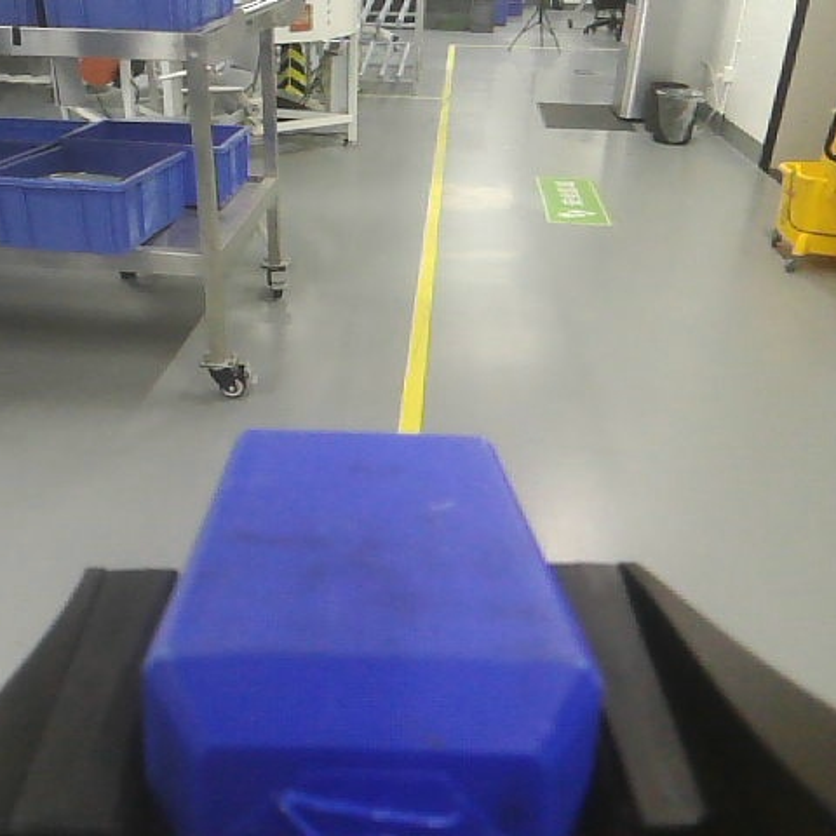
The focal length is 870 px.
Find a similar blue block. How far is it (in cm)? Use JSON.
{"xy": [371, 666], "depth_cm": 7.6}
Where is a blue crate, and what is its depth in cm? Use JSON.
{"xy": [42, 213], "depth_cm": 197.9}
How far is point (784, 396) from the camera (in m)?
2.208
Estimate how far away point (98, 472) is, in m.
1.904
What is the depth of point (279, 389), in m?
2.246
